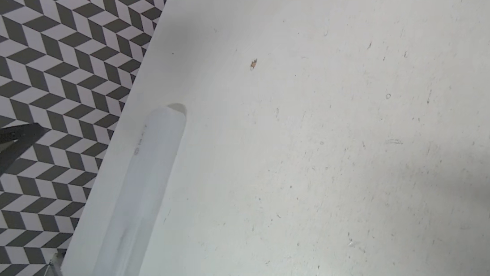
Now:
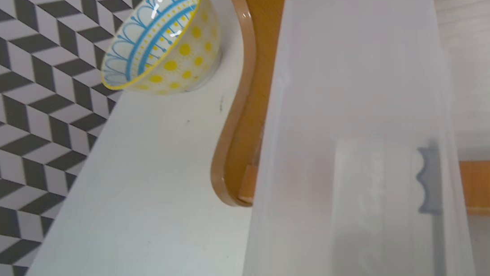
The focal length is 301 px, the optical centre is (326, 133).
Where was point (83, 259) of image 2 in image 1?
[168, 20]
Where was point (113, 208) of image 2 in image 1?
out of view
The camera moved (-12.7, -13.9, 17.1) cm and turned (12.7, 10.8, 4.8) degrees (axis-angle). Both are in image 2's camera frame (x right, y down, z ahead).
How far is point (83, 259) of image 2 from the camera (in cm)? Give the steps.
In image 1: (168, 20)
Lens distortion: small, but non-square pixels can throw off triangulation
Depth ≈ 25.9 cm
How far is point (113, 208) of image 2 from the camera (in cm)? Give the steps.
In image 1: out of view, so can't triangulate
Depth ≈ 27.1 cm
